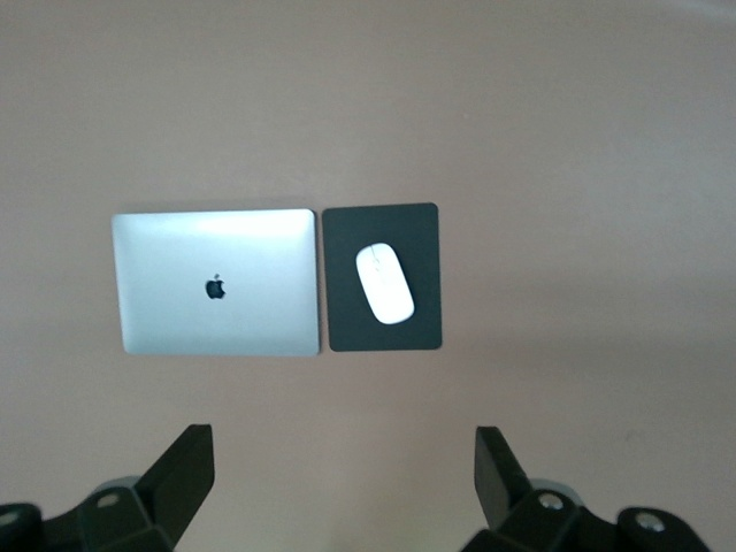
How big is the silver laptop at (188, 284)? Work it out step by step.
Real span ≈ 30.7 cm
Edge pixels: (117, 287), (317, 281)
Apparent span = √((317 - 117)² + (287 - 281)²) = 200 px
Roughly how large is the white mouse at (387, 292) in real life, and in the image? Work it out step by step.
Real span ≈ 11.3 cm
Edge pixels: (370, 245), (398, 322)
Apparent span = √((398 - 370)² + (322 - 245)²) = 82 px
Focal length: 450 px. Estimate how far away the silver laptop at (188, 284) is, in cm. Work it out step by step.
Depth = focal length · real span / apparent span = 450 · 30.7 / 200 = 69.1 cm
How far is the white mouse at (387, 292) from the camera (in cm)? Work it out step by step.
Depth = focal length · real span / apparent span = 450 · 11.3 / 82 = 62.0 cm
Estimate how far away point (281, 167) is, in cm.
62.8
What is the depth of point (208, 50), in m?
0.616
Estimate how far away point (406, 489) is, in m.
0.674
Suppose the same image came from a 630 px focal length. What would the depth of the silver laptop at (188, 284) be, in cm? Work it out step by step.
Depth = focal length · real span / apparent span = 630 · 30.7 / 200 = 96.7 cm
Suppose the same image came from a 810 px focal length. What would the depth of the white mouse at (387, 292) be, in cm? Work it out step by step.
Depth = focal length · real span / apparent span = 810 · 11.3 / 82 = 111.6 cm
